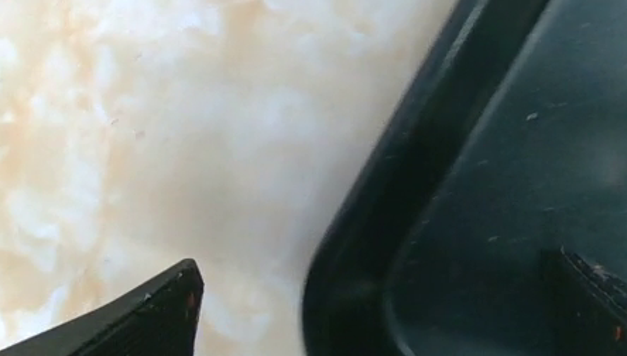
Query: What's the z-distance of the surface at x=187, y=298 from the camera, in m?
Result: 0.134 metres
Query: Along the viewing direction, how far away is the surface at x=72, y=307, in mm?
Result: 200 millimetres
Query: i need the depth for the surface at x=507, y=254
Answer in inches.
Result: 5.8 inches
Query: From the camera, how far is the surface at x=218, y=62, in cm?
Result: 17.0 centimetres
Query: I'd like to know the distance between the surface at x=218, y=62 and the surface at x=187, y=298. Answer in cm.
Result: 6.8 centimetres
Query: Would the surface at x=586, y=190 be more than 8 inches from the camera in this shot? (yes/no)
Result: no
